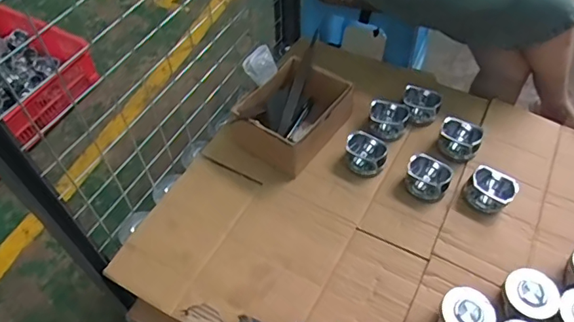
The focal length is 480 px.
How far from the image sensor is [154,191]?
89.0 centimetres

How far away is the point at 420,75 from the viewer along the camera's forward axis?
1.059 meters

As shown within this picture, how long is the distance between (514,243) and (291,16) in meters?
0.628

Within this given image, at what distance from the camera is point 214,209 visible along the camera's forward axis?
85.8 cm

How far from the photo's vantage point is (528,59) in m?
0.934

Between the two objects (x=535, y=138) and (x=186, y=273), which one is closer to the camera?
(x=186, y=273)

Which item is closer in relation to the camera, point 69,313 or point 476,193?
point 476,193

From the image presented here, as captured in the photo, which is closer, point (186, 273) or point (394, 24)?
point (186, 273)

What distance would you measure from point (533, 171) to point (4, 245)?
3.942ft

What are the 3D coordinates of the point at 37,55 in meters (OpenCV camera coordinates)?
(-0.756, -0.321, 1.471)

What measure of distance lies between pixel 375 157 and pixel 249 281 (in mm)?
314

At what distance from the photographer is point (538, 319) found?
2.270ft

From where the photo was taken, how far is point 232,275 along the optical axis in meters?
0.785

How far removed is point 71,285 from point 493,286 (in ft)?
3.013

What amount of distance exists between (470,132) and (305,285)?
16.32 inches

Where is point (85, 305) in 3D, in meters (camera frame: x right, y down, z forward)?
(-0.466, 0.336, 1.121)

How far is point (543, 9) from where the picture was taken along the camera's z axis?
83.0cm

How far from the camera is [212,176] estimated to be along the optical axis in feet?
2.959

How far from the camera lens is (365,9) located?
1.072 m

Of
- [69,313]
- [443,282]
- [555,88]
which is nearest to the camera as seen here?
[443,282]

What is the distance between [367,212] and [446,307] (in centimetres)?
21.3

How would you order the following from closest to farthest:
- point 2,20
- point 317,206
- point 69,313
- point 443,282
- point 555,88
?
point 443,282
point 317,206
point 555,88
point 69,313
point 2,20

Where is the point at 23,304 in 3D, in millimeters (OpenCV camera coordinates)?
(-608, 331, 1121)
